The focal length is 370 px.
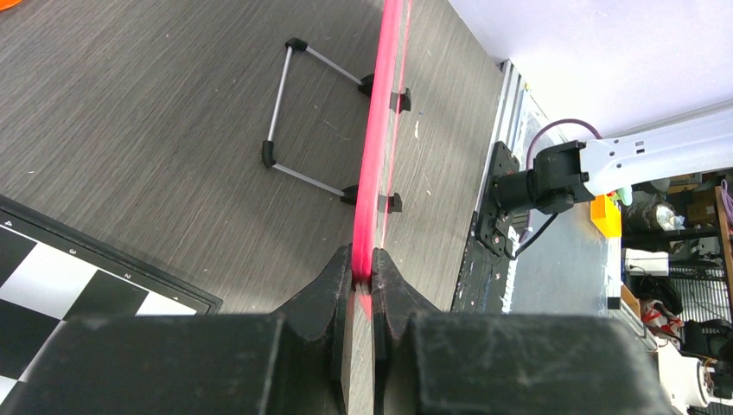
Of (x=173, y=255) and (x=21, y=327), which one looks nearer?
(x=21, y=327)

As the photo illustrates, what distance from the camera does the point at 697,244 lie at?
3175 mm

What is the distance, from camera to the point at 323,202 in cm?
39.7

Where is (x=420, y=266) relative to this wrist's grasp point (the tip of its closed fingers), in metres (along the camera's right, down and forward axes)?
(0.072, 0.054, 0.327)

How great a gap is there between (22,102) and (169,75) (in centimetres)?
10.2

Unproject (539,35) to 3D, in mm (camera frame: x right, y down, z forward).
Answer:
(322, -324, 686)

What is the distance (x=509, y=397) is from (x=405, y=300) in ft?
0.200

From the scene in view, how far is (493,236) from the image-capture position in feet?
1.899

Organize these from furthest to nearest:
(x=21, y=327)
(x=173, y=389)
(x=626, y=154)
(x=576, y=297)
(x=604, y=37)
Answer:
(x=576, y=297) → (x=604, y=37) → (x=626, y=154) → (x=21, y=327) → (x=173, y=389)

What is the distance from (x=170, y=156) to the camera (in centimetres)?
30.6

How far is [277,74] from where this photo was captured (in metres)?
0.387

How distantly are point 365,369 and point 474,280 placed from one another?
224mm

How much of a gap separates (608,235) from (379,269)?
3.274ft

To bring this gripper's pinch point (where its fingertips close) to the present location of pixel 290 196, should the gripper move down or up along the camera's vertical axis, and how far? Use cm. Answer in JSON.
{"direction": "up", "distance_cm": 3.1}

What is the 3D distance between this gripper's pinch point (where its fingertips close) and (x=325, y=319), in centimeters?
7.2

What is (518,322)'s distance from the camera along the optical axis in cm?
3.4

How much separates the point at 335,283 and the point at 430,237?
1.332 feet

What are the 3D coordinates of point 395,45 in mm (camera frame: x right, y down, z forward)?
(10, -57, 128)

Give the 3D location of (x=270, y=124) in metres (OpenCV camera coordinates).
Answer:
(-0.095, -0.085, 0.371)

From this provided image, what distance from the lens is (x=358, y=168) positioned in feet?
1.432

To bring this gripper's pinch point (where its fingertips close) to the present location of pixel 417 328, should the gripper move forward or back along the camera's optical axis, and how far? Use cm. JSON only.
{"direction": "back", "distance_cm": 11.0}

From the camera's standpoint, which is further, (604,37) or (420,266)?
(604,37)

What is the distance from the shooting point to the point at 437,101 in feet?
1.858

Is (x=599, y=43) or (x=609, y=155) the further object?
(x=599, y=43)

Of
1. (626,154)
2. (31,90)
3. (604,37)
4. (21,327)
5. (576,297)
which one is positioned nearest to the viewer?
(21,327)

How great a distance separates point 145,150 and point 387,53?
0.815ft

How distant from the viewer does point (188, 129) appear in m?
0.319
